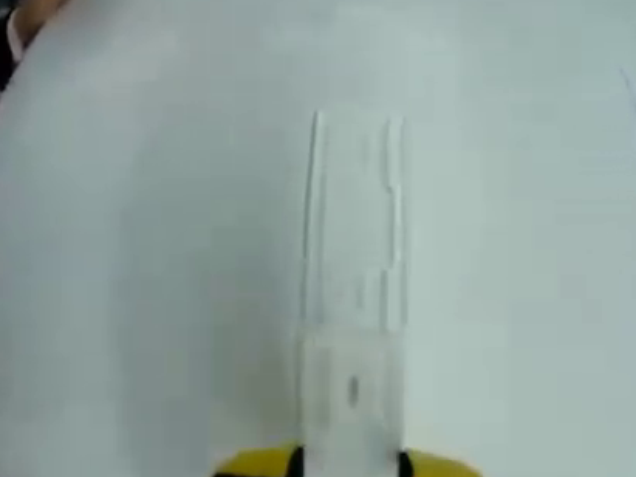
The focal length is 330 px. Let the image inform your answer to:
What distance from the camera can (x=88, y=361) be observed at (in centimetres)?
12.4

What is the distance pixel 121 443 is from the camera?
115mm

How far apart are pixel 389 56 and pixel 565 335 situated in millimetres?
162

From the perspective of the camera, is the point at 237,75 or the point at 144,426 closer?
the point at 144,426

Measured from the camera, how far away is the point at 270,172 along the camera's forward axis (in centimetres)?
13.6

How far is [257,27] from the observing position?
0.512ft

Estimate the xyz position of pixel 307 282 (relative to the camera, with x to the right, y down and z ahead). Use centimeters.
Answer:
(-0.4, 1.7, 12.5)

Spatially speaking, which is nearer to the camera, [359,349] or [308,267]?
[359,349]

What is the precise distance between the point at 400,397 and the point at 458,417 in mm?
35

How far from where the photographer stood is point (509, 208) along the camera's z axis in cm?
12.8

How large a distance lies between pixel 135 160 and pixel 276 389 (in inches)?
5.02

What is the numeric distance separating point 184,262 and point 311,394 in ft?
0.24

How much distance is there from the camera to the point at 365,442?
0.318ft

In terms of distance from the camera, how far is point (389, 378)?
103 millimetres

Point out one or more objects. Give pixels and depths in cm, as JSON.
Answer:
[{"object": "white table", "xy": [149, 290], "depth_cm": 12.9}, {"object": "flat white socket holder cover", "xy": [350, 398], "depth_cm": 10.2}, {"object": "white slotted socket holder", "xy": [353, 228], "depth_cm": 12.9}]

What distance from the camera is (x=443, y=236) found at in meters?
0.13

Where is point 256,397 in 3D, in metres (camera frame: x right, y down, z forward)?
(-0.026, 0.062, 0.117)
